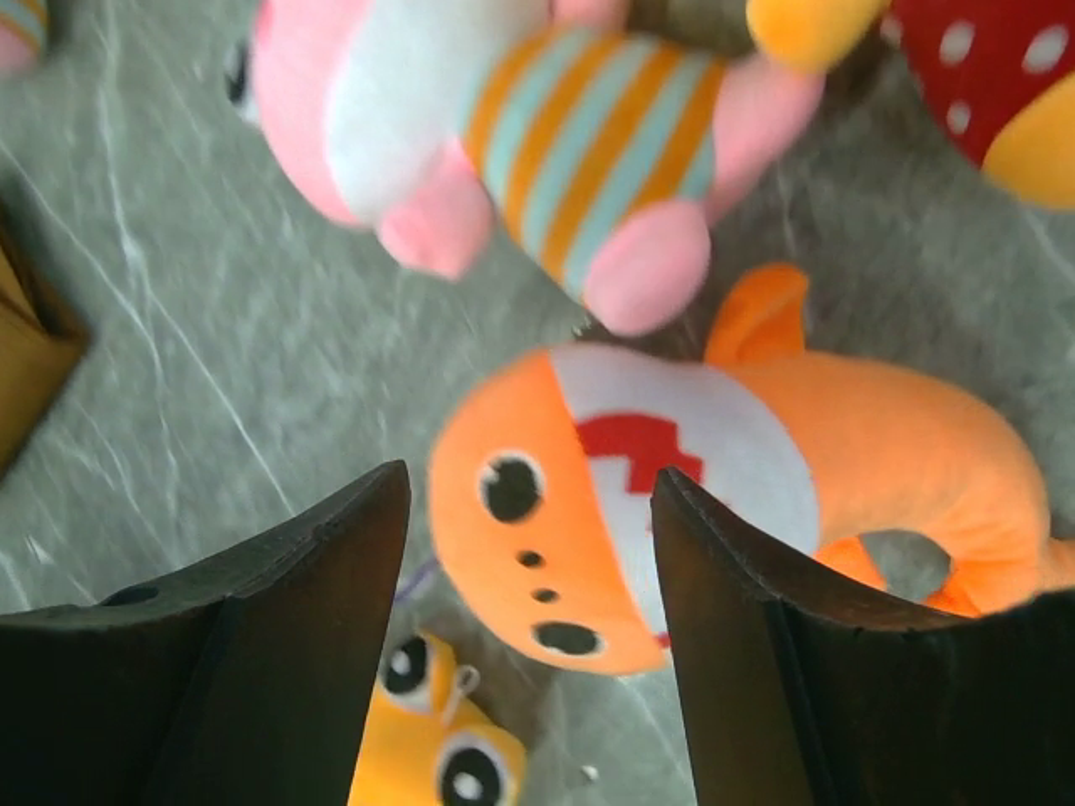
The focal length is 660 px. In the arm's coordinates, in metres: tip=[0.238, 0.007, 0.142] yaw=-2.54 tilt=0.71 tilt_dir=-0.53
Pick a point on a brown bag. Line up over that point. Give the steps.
Brown bag: pixel (42, 334)
Going straight down, the gripper lands at: (585, 430)
Gap right in the picture ~ -0.326 m
Gap up in the picture ~ 0.003 m
Picture right, in the arm's axes = (cos(yaw), sin(yaw)) = (cos(-2.54), sin(-2.54)) = (-0.824, -0.566)
Picture up, in the arm's axes = (-sin(yaw), cos(yaw)) = (0.566, -0.824)
Move = gap right * picture right + gap up * picture up = -0.326 * (-0.824, -0.566) + 0.003 * (0.566, -0.824) = (0.270, 0.182) m
Target = tip + move = (0.238, 0.007) + (0.270, 0.182) = (0.508, 0.189) m
Distance to move = sqrt(0.270**2 + 0.182**2) = 0.326 m
Lined up to begin with (within 0.02 m)? 0.326 >= 0.02, so no
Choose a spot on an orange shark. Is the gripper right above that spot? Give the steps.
Orange shark: pixel (827, 449)
Going straight down, the gripper lands at: (585, 430)
Gap right in the picture ~ 0.065 m
Gap up in the picture ~ -0.004 m
Picture right, in the arm's axes = (cos(yaw), sin(yaw)) = (cos(-2.54), sin(-2.54)) = (-0.824, -0.566)
Picture up, in the arm's axes = (-sin(yaw), cos(yaw)) = (0.566, -0.824)
Move = gap right * picture right + gap up * picture up = 0.065 * (-0.824, -0.566) + (-0.004) * (0.566, -0.824) = (-0.056, -0.033) m
Target = tip + move = (0.238, 0.007) + (-0.056, -0.033) = (0.182, -0.026) m
Distance to move = sqrt((-0.056)**2 + (-0.033)**2) = 0.065 m
Lined up (within 0.02 m)? 0.065 >= 0.02, so no
